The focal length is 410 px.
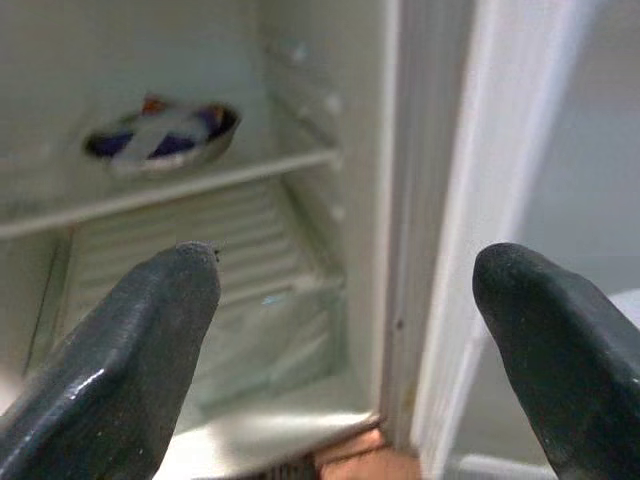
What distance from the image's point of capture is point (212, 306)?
3.90 inches

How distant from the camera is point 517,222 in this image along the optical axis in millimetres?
242

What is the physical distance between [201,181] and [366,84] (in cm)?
18.0

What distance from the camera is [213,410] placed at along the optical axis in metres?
0.62

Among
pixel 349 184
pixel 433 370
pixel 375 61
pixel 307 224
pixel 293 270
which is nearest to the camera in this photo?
pixel 375 61

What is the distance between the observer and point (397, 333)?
455mm

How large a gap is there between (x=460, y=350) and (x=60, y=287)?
0.50 m

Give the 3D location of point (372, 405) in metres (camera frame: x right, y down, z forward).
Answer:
(0.073, 0.250, 0.620)

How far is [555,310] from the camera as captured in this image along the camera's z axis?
7.0 centimetres

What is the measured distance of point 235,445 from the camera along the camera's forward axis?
0.60m

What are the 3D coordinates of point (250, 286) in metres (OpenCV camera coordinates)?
(-0.092, 0.056, 0.508)

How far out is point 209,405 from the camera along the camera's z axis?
1.999ft

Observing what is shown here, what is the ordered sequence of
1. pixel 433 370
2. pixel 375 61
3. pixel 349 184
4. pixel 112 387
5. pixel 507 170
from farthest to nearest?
pixel 349 184, pixel 433 370, pixel 375 61, pixel 507 170, pixel 112 387

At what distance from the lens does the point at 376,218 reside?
1.326 feet

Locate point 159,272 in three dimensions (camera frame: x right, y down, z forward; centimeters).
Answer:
(-3.0, 0.6, 7.5)

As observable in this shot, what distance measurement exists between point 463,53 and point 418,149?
3.50 inches

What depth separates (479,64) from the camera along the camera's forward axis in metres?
0.21

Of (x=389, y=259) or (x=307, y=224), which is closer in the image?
(x=389, y=259)

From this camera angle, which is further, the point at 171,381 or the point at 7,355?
the point at 7,355

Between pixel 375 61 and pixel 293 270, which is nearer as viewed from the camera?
pixel 375 61

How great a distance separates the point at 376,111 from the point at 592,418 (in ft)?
1.02

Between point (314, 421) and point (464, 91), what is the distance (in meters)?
0.54
